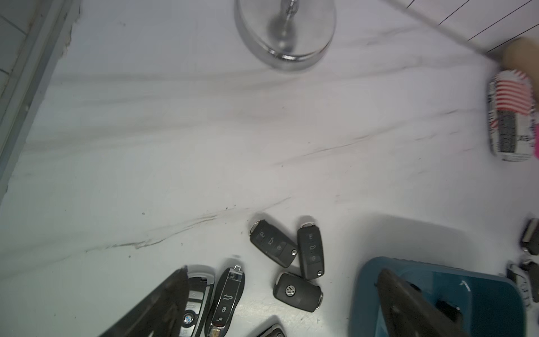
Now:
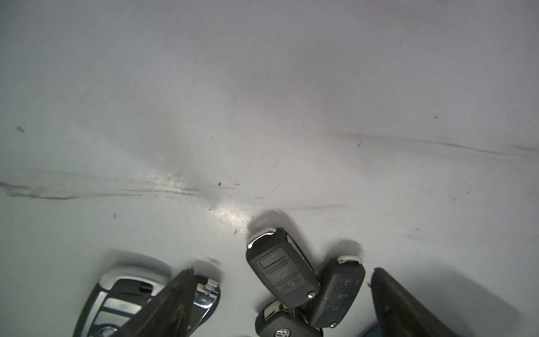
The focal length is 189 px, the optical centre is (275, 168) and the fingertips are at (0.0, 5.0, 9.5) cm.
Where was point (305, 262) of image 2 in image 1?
[283, 233]
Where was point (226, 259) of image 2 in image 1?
[242, 252]
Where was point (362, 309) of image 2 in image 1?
[341, 263]
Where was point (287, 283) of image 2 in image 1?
[277, 247]
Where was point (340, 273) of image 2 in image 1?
[303, 232]
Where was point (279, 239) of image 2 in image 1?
[262, 223]
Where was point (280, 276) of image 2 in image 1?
[271, 244]
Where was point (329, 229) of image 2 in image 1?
[289, 212]
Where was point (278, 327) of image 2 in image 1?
[285, 286]
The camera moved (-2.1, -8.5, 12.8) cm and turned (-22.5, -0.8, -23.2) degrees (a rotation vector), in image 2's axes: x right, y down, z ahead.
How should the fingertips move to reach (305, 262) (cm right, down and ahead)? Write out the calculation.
Match in image 1: (283, 233)
Lens distortion: small
With the camera's turn undone = (283, 233) rotated by (22.5, 0.8, 23.2) degrees = (275, 157)
Parallax in y = 157 - 262 = -105 px
Pixels from centre = 157 - 168 = -11 px
Depth = (focal length · move down - pixels from centre · move ahead) / parallax = (189 · (-8.5) - (-11) · 12.8) / (-105) = (-1606.5 - (-140.8)) / (-105) = -1465.7 / (-105) = 14.0 cm
Right of the camera ≈ 2.2 cm
Down from the camera ≈ 6.5 cm
Offset = (right, down, depth) - fingertips = (2.2, 6.5, 14.0) - (0.0, 5.0, 9.5) = (2.2, 1.5, 4.5) cm
Is that point where the fingertips would close? no
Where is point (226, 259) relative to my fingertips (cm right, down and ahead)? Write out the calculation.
Match in image 1: (242, 252)
Lens distortion: small
With the camera's turn undone = (242, 252) rotated by (22.5, 0.8, 23.2) degrees = (233, 157)
Parallax in y = 157 - 259 = -102 px
Pixels from centre = 157 - 168 = -11 px
Depth = (focal length · move down - pixels from centre · move ahead) / parallax = (189 · (-8.5) - (-11) · 12.8) / (-102) = (-1606.5 - (-140.8)) / (-102) = -1465.7 / (-102) = 14.4 cm
Right of the camera ≈ -3.8 cm
Down from the camera ≈ 6.5 cm
Offset = (right, down, depth) - fingertips = (-3.8, 6.5, 14.4) - (0.0, 5.0, 9.5) = (-3.8, 1.5, 4.9) cm
Is that point where the fingertips would close? no
